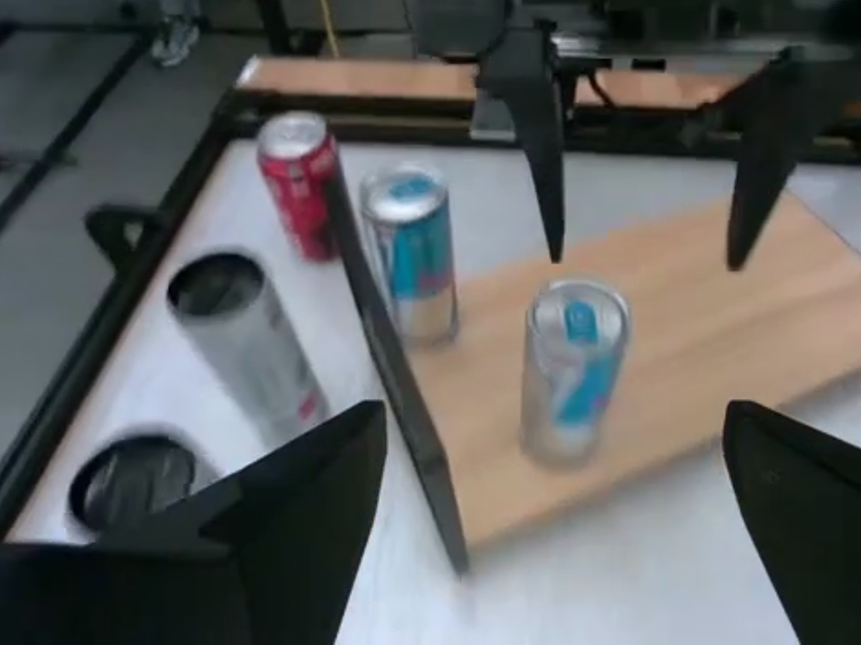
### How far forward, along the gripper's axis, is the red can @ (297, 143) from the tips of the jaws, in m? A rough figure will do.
The red can @ (297, 143): 0.39 m.

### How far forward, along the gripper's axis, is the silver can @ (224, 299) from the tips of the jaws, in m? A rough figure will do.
The silver can @ (224, 299): 0.22 m.

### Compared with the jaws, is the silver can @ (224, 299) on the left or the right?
Left, judging by the image.

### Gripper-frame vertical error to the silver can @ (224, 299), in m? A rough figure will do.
You'd move 0.05 m down.

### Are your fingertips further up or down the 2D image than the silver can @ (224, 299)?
In the 2D image, the fingertips appear further down.

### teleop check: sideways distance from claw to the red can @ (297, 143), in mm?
Maybe 170 mm left.

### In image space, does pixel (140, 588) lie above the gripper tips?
No.

